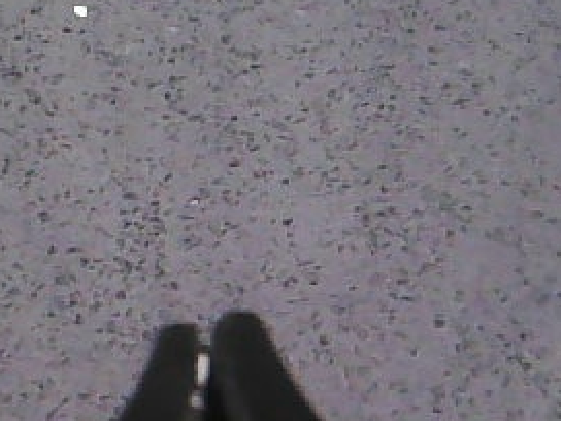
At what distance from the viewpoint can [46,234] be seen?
28.3 cm

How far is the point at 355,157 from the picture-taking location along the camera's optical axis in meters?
0.302

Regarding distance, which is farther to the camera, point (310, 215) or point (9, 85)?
point (9, 85)

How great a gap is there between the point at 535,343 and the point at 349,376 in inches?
1.93

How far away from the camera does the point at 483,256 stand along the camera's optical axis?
0.935ft

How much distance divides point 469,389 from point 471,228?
4.8 cm

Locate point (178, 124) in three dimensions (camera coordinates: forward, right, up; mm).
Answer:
(306, -31, 26)

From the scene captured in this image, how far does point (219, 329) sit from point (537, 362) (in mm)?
173

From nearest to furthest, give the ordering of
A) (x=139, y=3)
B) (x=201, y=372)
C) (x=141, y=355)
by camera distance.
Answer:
(x=201, y=372)
(x=141, y=355)
(x=139, y=3)

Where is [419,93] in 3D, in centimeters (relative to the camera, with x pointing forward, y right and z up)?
(31.7, 4.3, 3.6)

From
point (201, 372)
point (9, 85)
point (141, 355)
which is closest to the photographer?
point (201, 372)

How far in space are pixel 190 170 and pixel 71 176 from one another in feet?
0.115

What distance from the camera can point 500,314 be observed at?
0.904ft

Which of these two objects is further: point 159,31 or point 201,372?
point 159,31

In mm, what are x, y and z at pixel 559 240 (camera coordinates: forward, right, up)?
(289, 77, -8)

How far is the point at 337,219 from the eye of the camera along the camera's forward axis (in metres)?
0.290

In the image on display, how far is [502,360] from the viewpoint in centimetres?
26.8

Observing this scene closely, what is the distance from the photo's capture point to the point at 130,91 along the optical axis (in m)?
0.313

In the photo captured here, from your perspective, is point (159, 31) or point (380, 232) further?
point (159, 31)

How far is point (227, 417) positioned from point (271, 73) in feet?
0.775

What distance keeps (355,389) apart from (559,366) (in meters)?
0.052

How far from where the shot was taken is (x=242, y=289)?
0.276 m

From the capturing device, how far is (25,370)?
260 millimetres
